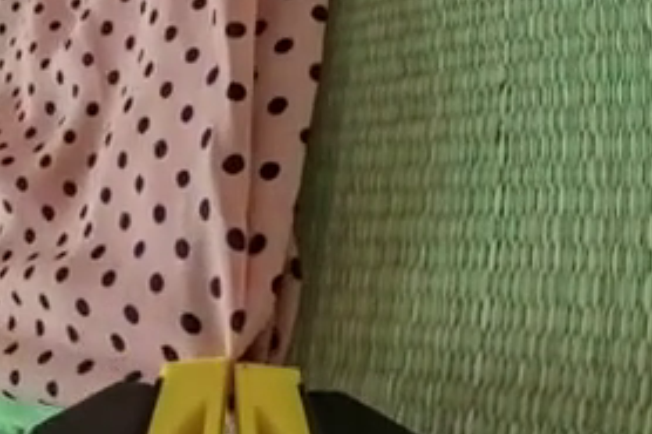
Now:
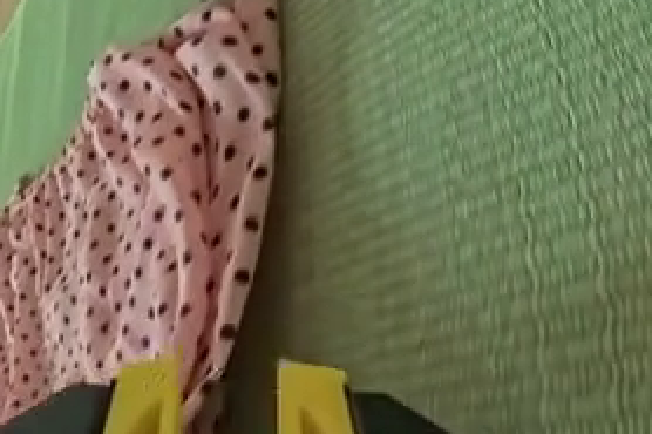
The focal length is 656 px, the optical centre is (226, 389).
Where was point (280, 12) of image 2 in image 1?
out of view
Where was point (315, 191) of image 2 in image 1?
out of view
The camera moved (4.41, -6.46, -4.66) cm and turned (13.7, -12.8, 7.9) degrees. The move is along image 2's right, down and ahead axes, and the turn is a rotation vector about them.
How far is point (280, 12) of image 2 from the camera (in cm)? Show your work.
Match in image 1: out of view, so can't triangulate
Estimated depth ≈ 31.2 cm
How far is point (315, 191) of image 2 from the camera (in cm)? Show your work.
Match in image 1: out of view, so can't triangulate
Estimated depth ≈ 27.8 cm
